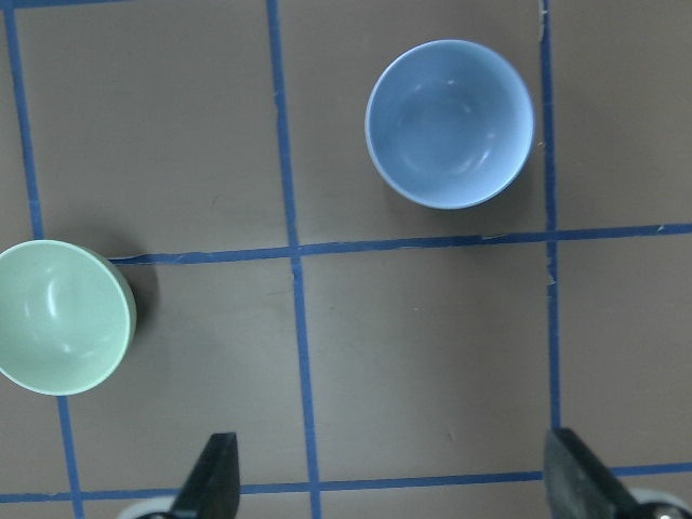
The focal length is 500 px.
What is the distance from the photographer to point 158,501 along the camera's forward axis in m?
0.505

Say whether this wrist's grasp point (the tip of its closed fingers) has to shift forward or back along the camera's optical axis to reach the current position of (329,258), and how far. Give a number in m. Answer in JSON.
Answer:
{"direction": "forward", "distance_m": 0.313}

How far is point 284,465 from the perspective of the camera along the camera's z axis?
0.499m

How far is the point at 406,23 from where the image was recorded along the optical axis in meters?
0.446

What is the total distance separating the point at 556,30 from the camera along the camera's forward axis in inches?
17.55

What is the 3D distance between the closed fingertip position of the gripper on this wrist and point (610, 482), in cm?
6.7

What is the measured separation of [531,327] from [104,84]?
0.457 metres

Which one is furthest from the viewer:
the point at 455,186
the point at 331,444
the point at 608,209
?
the point at 331,444

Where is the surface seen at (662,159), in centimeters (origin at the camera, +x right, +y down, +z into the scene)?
(28.7, -9.4, 45.8)

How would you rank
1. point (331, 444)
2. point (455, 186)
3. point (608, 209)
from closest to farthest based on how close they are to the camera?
point (455, 186)
point (608, 209)
point (331, 444)

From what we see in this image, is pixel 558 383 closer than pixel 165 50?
No

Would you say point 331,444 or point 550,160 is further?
point 331,444

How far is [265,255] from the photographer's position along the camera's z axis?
1.554 feet

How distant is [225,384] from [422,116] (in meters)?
0.313

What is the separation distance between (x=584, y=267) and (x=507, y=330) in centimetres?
9.2

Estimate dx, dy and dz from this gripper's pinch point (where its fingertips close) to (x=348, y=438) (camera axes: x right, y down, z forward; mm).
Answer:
(-13, 117, 335)

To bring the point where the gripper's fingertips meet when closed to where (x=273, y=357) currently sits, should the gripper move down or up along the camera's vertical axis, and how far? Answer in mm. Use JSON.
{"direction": "down", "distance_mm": 35}

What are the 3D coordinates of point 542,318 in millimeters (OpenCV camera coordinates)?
(184, 54, 478)

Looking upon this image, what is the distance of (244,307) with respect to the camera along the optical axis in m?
0.480

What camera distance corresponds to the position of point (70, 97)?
0.459 metres

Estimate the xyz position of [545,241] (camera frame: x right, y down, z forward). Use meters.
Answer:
(0.184, -0.019, 0.469)

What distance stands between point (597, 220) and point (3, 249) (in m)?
0.561

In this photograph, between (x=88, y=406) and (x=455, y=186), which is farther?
(x=88, y=406)

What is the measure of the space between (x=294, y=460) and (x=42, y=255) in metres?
0.301

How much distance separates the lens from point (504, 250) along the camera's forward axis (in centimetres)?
47.0

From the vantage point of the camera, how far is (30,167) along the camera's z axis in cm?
46.7

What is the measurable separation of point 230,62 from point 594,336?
42.5cm
